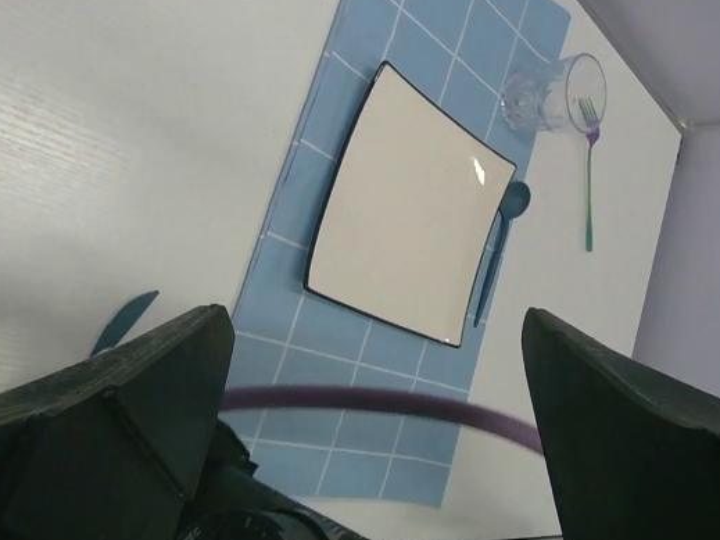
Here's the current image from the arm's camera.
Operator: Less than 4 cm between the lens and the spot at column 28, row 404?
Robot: nope
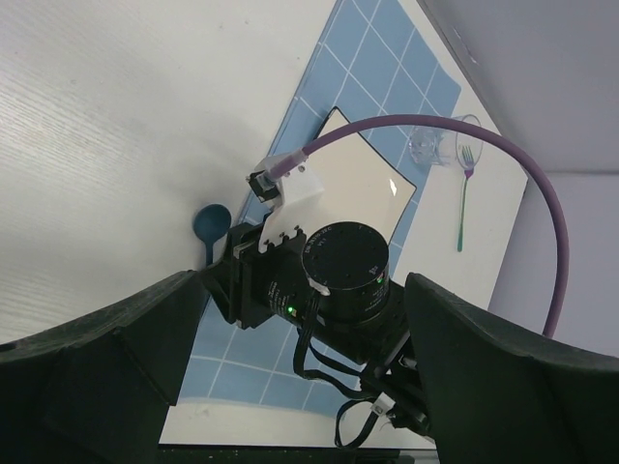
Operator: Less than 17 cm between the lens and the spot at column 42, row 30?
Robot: nope
